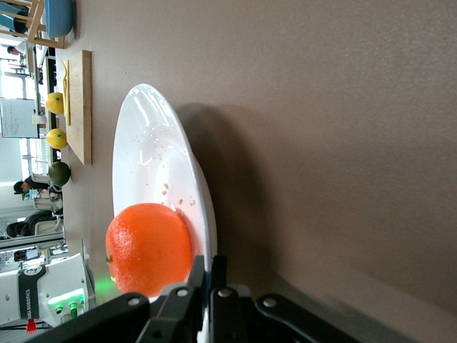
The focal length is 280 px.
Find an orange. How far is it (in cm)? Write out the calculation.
Pixel: (148, 241)
Edges: (107, 254), (190, 244)
Span in pixels = sqrt((190 - 107)**2 + (254 - 244)**2) = 84 px
Physical span ~ 5.9 cm
Depth = focal length * physical span / span in pixels = 280 * 5.9 / 84 = 19.7 cm
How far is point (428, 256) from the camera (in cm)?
9.6
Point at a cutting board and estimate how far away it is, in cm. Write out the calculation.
Pixel: (78, 130)
Edges: (78, 52), (78, 158)
Span in pixels = 158 - 52 = 106 px
Physical span ~ 23.4 cm
Depth = focal length * physical span / span in pixels = 280 * 23.4 / 106 = 61.8 cm
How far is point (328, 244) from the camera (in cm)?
13.0
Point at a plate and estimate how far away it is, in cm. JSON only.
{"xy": [156, 167], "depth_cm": 26.1}
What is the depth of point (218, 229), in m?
0.202
